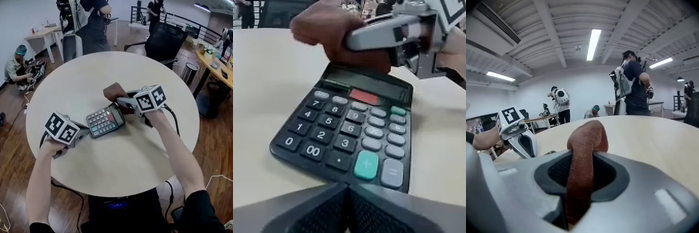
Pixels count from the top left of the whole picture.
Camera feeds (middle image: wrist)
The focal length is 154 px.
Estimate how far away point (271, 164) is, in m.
0.123
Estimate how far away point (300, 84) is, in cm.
25.2
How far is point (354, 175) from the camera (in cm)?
11.7
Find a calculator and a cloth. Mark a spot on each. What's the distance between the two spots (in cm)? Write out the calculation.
Calculator: pixel (352, 132), depth ≈ 14.7 cm
Cloth: pixel (324, 31), depth ≈ 16.6 cm
Gap across the image ≈ 11.6 cm
Depth gap = 16.6 - 14.7 = 1.9 cm
Straight-line distance = √(gap across the image² + depth gap²) = √(11.6² + 1.9²) = 11.8 cm
